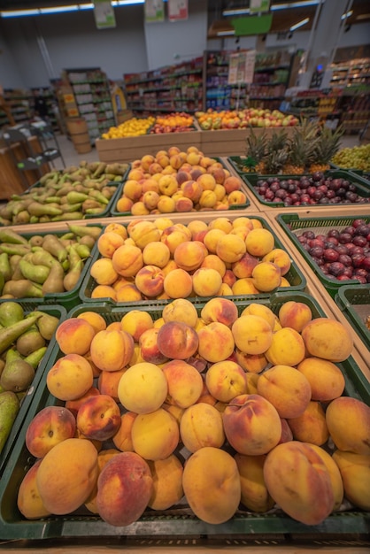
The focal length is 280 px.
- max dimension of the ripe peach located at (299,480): 0.084 metres.
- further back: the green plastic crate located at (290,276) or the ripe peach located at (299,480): The green plastic crate.
